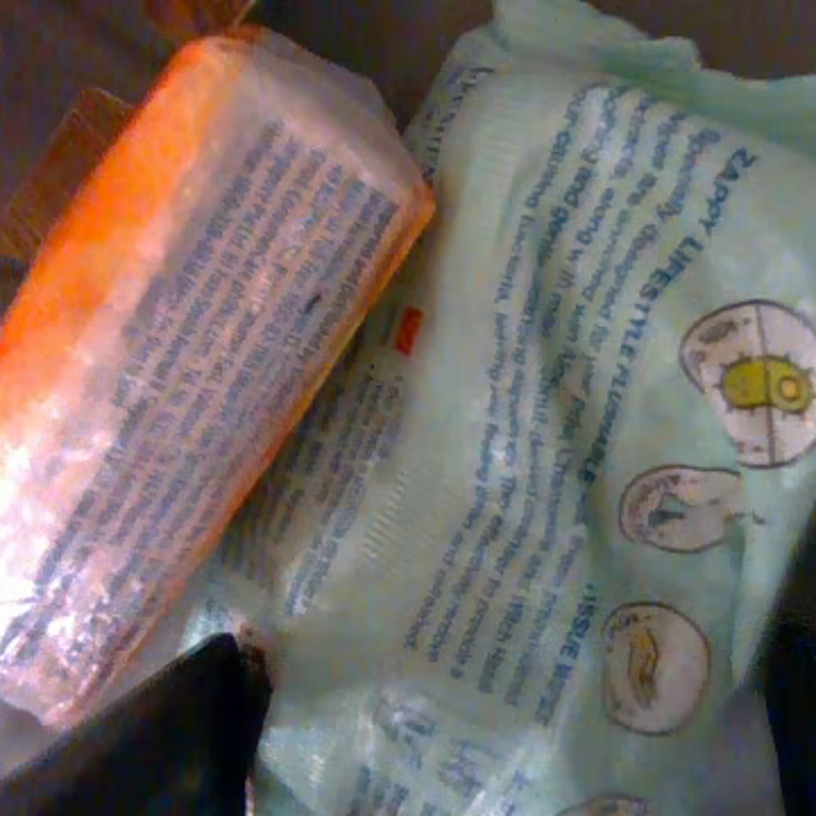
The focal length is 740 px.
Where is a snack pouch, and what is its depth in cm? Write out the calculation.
Location: (232, 236)
Opposite edges: (17, 298), (268, 460)
Apparent span = √((268 − 17)² + (460 − 298)²) = 299 px
Real span ≈ 3.1 cm
Depth = focal length × real span / apparent span = 740 × 3.1 / 299 = 7.7 cm
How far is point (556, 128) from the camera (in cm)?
7.1
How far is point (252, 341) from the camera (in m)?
0.075
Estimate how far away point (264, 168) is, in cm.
7.0
